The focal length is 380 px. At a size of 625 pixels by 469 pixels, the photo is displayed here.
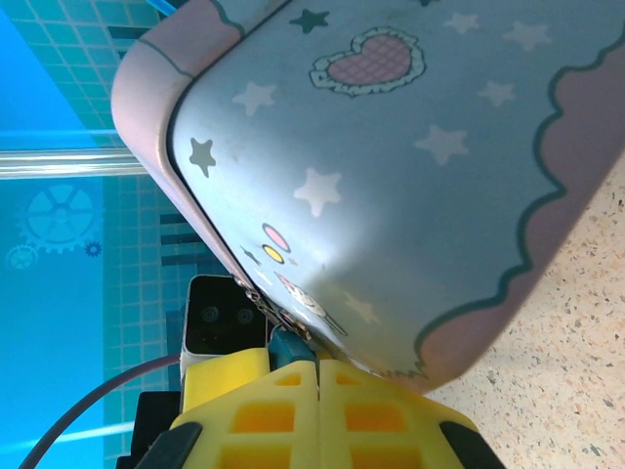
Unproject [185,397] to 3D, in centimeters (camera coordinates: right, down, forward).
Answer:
(-4.0, 4.9, 11.9)

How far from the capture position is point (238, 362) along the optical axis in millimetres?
115

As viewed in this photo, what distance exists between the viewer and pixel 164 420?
161 mm

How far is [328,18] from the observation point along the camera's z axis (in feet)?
0.22

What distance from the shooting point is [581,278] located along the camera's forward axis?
176mm

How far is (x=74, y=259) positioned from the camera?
2.356 feet

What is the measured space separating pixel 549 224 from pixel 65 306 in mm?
817

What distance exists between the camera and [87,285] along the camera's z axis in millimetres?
711

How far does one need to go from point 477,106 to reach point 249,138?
0.04 m

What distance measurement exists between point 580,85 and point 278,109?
4.5cm

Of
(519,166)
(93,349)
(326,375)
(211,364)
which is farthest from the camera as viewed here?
(93,349)

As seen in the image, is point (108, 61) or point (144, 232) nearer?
point (108, 61)

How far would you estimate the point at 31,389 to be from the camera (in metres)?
0.65

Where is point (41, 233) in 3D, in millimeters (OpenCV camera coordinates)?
(-517, -10, 718)

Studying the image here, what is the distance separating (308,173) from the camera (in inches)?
2.29

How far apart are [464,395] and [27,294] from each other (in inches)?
29.62

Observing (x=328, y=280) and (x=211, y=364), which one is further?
(x=211, y=364)

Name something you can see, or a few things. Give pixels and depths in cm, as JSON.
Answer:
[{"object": "small dark scrap", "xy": [289, 344], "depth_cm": 10.9}]
